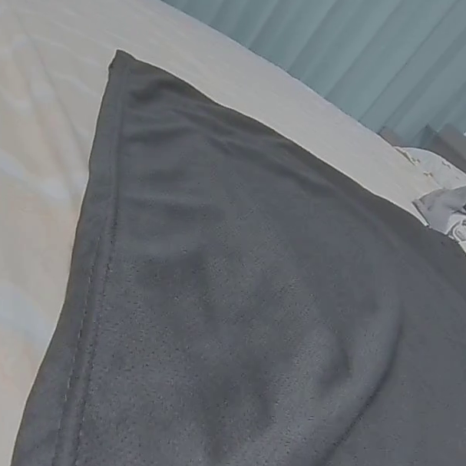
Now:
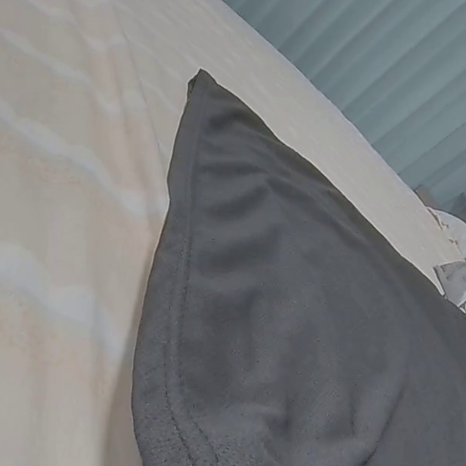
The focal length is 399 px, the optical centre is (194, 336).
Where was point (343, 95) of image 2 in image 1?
[284, 55]
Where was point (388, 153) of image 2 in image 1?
[344, 103]
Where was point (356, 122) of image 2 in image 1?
[304, 79]
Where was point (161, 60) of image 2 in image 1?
[74, 51]
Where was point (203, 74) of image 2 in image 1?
[121, 54]
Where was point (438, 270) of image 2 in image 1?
[417, 203]
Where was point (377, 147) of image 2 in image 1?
[330, 99]
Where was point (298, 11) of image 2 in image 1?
out of view
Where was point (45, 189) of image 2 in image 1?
out of view
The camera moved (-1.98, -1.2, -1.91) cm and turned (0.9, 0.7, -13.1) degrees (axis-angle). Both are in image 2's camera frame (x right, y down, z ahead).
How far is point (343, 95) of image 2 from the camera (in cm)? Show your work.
Match in image 1: (284, 55)
Lens distortion: too large to triangulate
Depth by eye ≈ 141.9 cm
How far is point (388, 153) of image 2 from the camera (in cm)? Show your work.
Match in image 1: (344, 103)
Lens distortion: too large to triangulate
Depth by eye ≈ 158.3 cm
